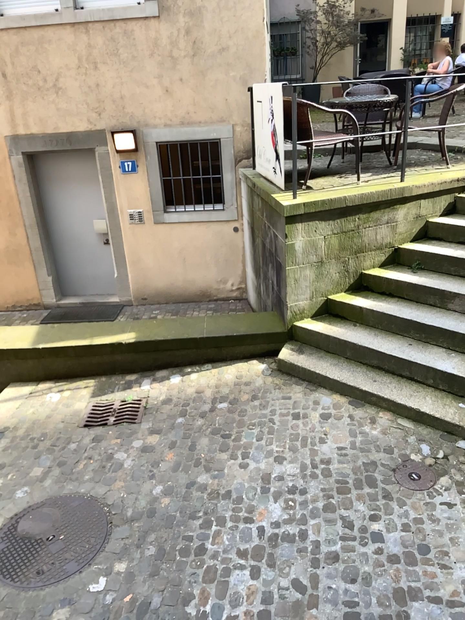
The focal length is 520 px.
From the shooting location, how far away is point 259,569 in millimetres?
2812

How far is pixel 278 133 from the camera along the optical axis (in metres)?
4.81

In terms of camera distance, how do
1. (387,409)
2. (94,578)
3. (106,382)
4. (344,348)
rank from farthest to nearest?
1. (106,382)
2. (344,348)
3. (387,409)
4. (94,578)

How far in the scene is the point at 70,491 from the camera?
11.5ft

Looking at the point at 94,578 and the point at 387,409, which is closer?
the point at 94,578

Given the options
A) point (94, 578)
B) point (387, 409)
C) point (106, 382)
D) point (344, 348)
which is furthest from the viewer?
point (106, 382)

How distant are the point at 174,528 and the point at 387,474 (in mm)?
1396

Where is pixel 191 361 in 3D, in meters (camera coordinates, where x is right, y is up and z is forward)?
(-0.38, -0.55, 4.93)

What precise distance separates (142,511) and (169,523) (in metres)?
0.22

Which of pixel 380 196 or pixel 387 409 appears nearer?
pixel 387 409

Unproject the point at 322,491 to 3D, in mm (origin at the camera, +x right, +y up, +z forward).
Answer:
(575, -1195, 3281)

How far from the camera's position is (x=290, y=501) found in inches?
127

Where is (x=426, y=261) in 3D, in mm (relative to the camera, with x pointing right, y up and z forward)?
(1810, 387, 4809)

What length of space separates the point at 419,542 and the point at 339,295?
242cm

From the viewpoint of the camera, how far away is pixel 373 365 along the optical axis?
436 cm

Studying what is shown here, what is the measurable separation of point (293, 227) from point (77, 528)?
9.47ft

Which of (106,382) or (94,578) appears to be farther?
(106,382)

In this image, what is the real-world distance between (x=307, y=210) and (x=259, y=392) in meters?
1.63

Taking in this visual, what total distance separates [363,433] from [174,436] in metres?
1.42

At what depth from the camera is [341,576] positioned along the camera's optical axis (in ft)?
8.91

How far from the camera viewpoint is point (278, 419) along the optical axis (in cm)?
406

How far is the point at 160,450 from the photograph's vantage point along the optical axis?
3857 millimetres

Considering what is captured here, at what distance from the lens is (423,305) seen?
452 cm
